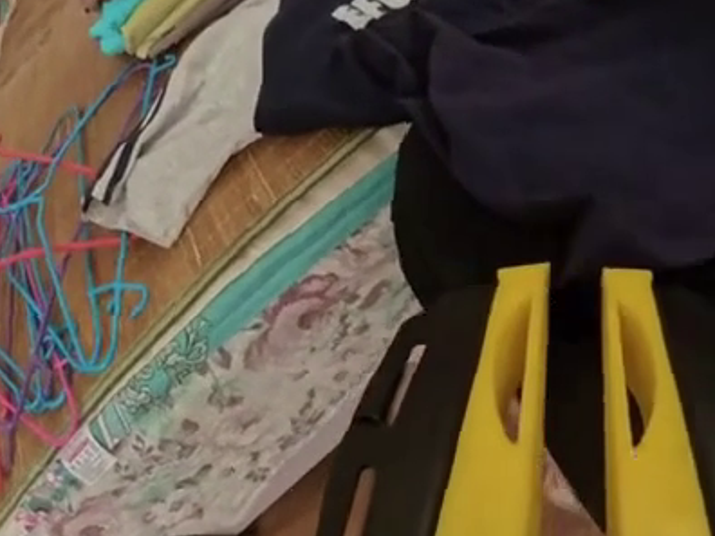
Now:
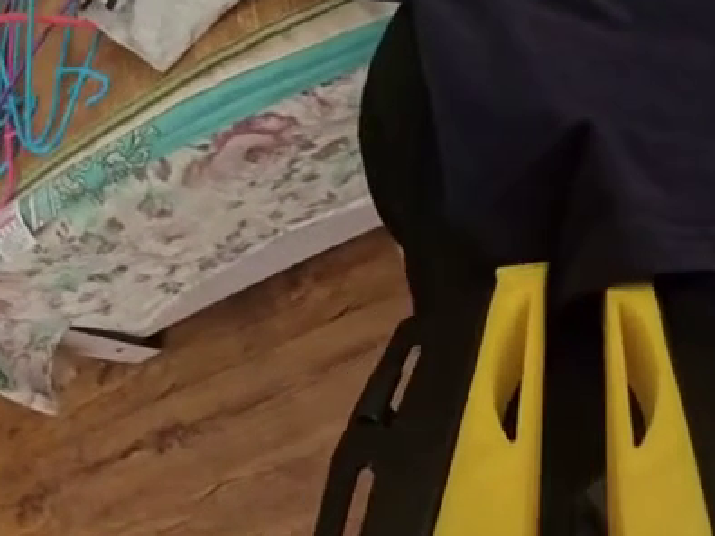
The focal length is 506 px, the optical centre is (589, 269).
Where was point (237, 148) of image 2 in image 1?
[289, 319]
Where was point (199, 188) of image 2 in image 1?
[262, 368]
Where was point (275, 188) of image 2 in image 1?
[334, 348]
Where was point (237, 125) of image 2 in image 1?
[283, 296]
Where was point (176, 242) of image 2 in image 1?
[252, 428]
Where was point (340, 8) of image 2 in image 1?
[347, 159]
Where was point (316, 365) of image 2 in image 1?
hidden
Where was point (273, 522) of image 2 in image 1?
out of view
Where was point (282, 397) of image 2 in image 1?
out of view
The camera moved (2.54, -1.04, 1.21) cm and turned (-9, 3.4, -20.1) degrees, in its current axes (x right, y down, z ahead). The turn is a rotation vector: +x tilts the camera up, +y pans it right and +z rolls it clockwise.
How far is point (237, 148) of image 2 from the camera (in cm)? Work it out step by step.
Match in image 1: (289, 319)
Lens distortion: too large to triangulate
Depth ≈ 36.5 cm
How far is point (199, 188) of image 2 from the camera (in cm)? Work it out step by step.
Match in image 1: (262, 368)
Lens distortion: too large to triangulate
Depth ≈ 37.2 cm
